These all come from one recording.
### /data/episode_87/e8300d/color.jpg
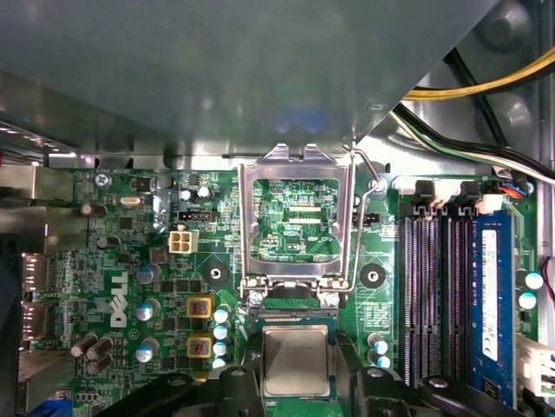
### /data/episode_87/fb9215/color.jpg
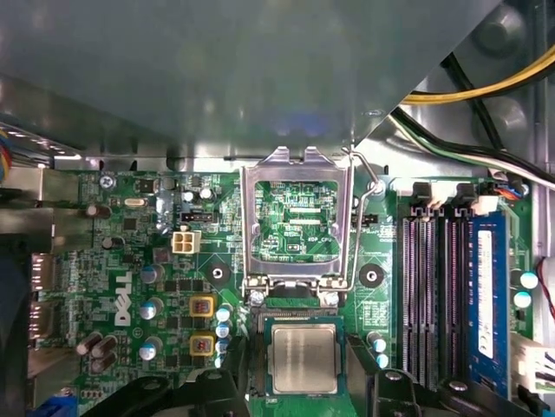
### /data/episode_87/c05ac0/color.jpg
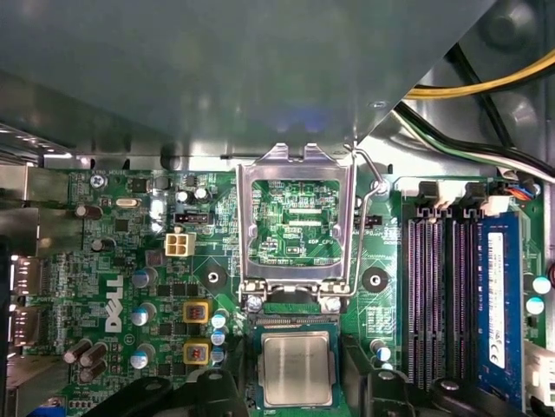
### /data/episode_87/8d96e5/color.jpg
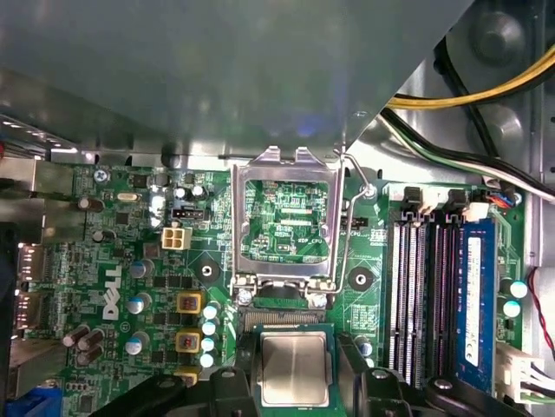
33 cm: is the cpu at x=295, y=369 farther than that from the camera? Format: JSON {"answer": false}
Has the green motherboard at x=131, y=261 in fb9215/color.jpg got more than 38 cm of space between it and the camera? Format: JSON {"answer": false}
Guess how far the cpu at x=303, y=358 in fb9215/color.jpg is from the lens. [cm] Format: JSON {"answer_cm": 15.7}
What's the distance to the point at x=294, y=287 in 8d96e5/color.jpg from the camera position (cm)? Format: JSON {"answer_cm": 16.2}
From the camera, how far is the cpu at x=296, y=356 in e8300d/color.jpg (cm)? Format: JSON {"answer_cm": 15.4}
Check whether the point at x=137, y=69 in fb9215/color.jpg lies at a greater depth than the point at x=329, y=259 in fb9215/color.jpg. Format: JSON {"answer": false}
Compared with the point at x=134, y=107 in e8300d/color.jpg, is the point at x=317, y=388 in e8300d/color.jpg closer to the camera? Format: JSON {"answer": false}
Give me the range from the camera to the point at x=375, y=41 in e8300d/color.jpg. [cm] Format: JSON {"answer_cm": 6.4}
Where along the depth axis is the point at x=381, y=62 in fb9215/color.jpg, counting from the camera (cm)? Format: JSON {"answer_cm": 7.2}
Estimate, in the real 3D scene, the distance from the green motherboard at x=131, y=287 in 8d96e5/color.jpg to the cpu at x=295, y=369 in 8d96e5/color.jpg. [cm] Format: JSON {"answer_cm": 8.7}
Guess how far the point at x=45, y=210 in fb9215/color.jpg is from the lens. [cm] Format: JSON {"answer_cm": 13.9}
